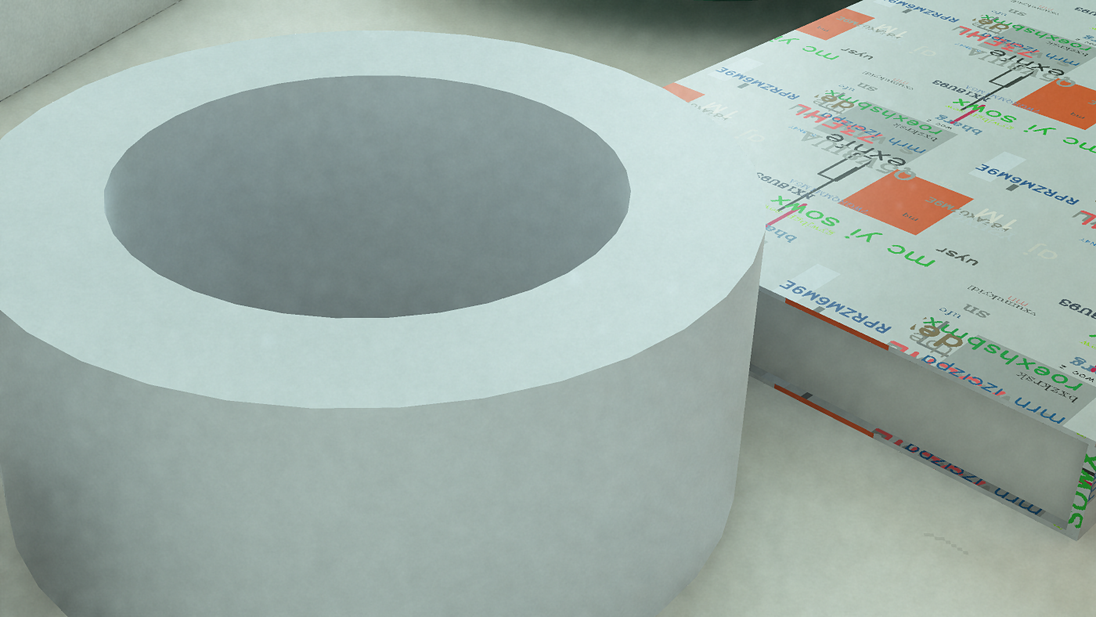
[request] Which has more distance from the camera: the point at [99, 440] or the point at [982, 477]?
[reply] the point at [982, 477]
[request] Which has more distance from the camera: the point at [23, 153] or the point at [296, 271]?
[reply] the point at [296, 271]
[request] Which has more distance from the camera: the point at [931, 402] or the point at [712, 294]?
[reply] the point at [931, 402]
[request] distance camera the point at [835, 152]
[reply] 316 millimetres
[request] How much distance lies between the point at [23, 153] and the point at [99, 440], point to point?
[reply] 61 millimetres
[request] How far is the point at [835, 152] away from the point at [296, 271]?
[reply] 109 millimetres
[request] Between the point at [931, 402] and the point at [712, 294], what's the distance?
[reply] 64 millimetres
